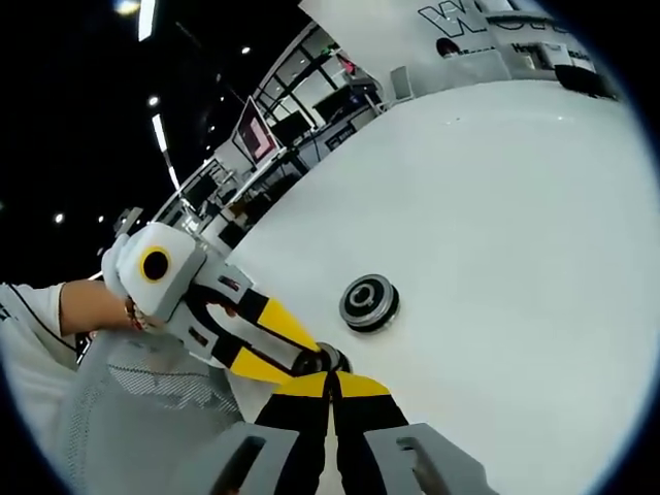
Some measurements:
Say the depth of the spot at pixel [339, 286]. Use centimeters.
=> 20.5 centimeters.
is the spot at pixel [253, 331] nearer to camera compared to the spot at pixel [486, 372]
Write 1 for yes and 0 for no.
=> 0
Which is closer to the camera if you compare the spot at pixel [331, 255] and the spot at pixel [451, 374]?
=> The spot at pixel [451, 374].
distance camera the spot at pixel [496, 142]
Use centimeters.
=> 20.7 centimeters.
The spot at pixel [331, 255] to the spot at pixel [253, 331], how far, in centimeters?
=> 13.0 centimeters.
What's the depth of the spot at pixel [489, 198] in this frame, in centimeters?
=> 16.2 centimeters.
